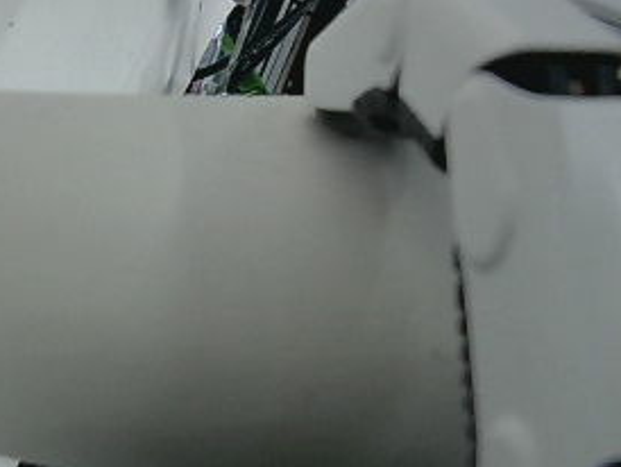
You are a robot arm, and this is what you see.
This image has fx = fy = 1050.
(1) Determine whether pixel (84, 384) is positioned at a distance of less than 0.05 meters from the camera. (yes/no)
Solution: no
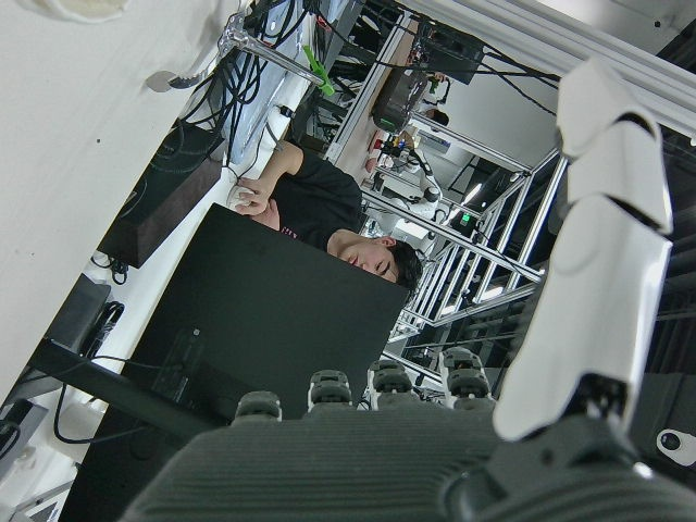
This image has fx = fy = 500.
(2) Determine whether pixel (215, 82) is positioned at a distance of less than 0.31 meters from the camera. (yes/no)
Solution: no
